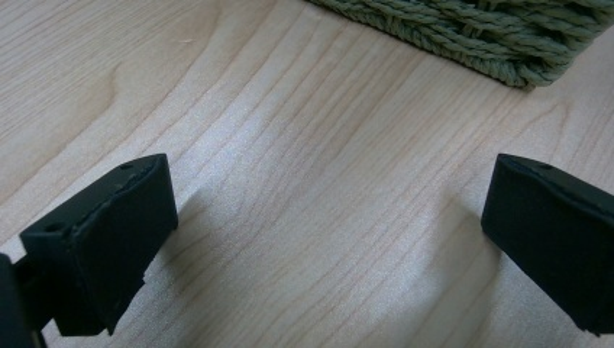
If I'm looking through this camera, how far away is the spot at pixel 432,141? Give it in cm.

10.7 cm

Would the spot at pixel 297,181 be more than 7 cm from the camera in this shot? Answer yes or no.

Yes

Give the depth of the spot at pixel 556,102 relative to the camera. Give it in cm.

11.4 cm

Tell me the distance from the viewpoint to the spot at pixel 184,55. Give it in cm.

12.0 cm

